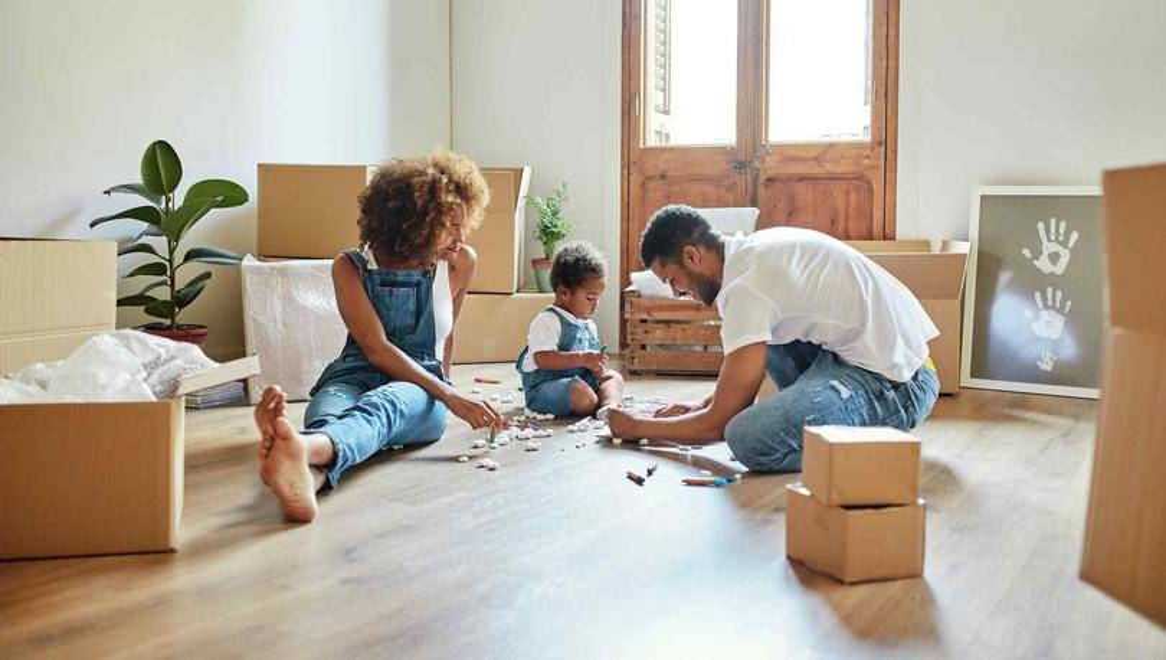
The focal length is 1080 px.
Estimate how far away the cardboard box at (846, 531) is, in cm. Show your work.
Edge pixels: (784, 529), (925, 547)
Physical span ≈ 24.3 cm
Span in pixels = √((925 - 784)² + (547 - 529)²) = 142 px
Distance from the camera = focal length · physical span / span in pixels = 1080 · 24.3 / 142 = 184.8 cm
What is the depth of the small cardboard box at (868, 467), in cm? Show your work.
Edge pixels: (801, 467), (921, 466)
Physical span ≈ 20.4 cm
Span in pixels = √((921 - 801)² + (467 - 466)²) = 120 px
Distance from the camera = focal length · physical span / span in pixels = 1080 · 20.4 / 120 = 183.6 cm
